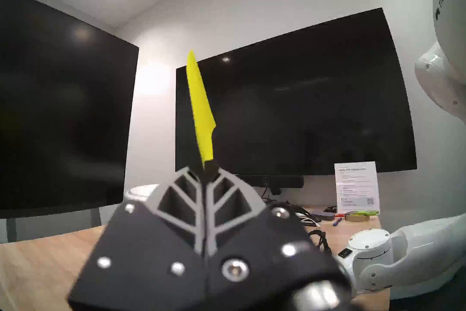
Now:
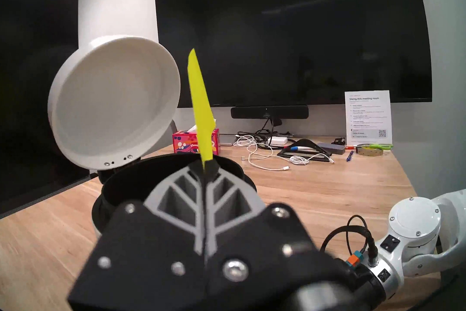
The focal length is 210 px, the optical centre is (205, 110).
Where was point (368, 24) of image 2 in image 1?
[352, 104]
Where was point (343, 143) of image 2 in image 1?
[334, 211]
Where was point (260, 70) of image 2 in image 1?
[260, 142]
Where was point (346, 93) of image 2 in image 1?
[336, 165]
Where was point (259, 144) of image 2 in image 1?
hidden
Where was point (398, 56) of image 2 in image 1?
[381, 130]
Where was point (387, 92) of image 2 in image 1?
[373, 163]
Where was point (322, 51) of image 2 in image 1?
[313, 128]
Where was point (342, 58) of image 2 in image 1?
[331, 134]
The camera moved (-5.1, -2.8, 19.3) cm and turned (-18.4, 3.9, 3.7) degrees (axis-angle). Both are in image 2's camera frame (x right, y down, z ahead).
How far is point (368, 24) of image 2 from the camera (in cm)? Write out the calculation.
Match in image 1: (352, 104)
Lens distortion: too large to triangulate
Depth by eye ≈ 93.1 cm
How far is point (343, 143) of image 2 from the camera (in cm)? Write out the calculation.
Match in image 1: (334, 211)
Lens distortion: too large to triangulate
Depth by eye ≈ 98.5 cm
